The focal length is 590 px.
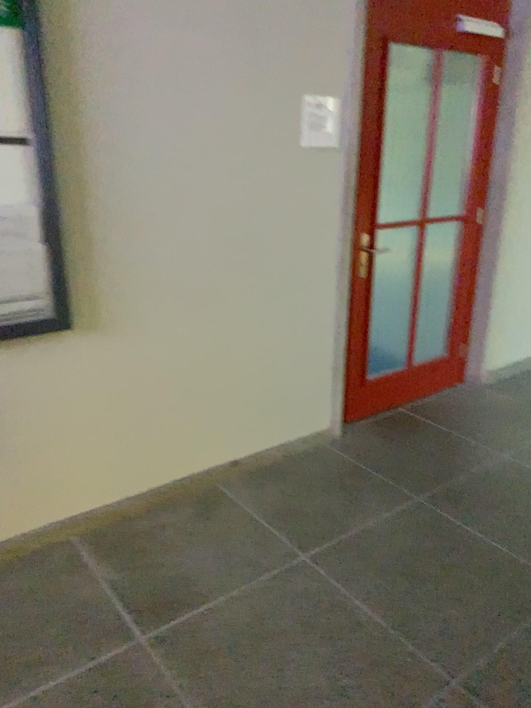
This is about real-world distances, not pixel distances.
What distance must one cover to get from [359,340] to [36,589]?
2007 millimetres

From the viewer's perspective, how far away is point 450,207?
380 centimetres

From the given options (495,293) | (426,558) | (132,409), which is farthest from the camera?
(495,293)

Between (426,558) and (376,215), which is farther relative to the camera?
(376,215)

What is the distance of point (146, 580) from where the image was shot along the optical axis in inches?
82.8

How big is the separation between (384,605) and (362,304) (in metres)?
1.64

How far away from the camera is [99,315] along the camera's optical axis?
223 centimetres

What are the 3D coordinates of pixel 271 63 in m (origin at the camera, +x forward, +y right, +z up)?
(2.39, 0.03, 1.15)

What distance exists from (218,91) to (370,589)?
195 centimetres

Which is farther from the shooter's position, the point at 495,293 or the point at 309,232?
the point at 495,293

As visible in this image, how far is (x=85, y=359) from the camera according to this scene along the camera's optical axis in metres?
2.25

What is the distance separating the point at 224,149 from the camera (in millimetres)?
2367

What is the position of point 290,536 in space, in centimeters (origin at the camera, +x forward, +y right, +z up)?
(237, 11, -77)

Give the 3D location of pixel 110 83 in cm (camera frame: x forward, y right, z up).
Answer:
(203, -53, 91)

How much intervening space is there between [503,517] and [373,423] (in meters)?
0.97

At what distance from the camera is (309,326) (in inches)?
116

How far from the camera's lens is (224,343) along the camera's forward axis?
8.66 ft

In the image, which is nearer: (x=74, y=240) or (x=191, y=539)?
(x=74, y=240)

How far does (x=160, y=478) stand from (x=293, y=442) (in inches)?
30.3

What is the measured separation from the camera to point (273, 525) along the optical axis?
2436mm

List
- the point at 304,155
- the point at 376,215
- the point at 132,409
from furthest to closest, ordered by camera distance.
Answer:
the point at 376,215 > the point at 304,155 > the point at 132,409

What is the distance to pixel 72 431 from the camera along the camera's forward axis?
2291 millimetres

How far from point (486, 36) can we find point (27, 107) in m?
2.51
